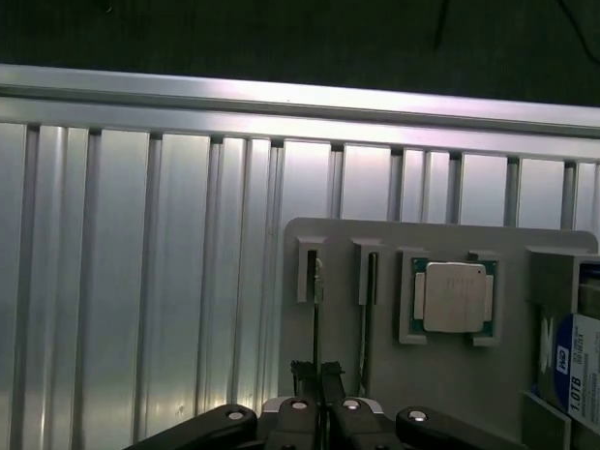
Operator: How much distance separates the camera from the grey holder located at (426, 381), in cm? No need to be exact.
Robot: 24
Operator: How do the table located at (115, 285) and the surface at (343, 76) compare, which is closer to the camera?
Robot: table located at (115, 285)
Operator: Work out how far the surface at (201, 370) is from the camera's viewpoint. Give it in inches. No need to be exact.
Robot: 10
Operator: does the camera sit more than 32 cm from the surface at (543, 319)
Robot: no
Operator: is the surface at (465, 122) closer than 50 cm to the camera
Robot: yes
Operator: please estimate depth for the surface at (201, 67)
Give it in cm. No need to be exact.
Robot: 108
